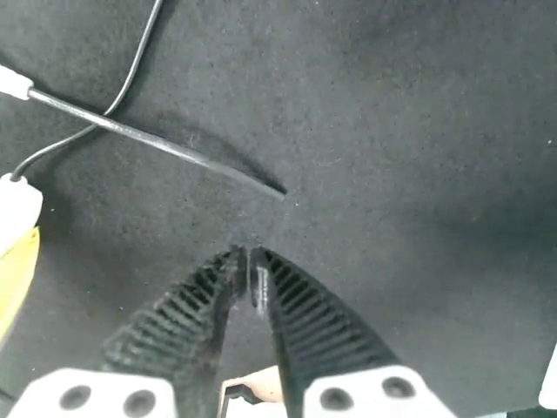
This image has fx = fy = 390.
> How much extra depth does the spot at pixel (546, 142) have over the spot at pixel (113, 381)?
The camera's distance to the spot at pixel (546, 142) is greater than its distance to the spot at pixel (113, 381) by 10.5 centimeters.
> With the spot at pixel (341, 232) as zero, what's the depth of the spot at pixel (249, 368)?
Behind the spot at pixel (341, 232), at a greater camera distance, sits the spot at pixel (249, 368), by 5.1 centimeters.
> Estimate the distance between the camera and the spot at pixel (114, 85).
From where the picture was taken, the spot at pixel (114, 85) is about 18.0 centimeters away.
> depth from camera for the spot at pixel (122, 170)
The camera sees the spot at pixel (122, 170) at a depth of 19.9 centimeters.
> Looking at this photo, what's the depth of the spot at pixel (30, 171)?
The camera sees the spot at pixel (30, 171) at a depth of 20.1 centimeters.
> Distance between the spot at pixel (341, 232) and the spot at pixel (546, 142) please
Going straight from the spot at pixel (341, 232) to the spot at pixel (546, 142) covers 10.3 centimeters.
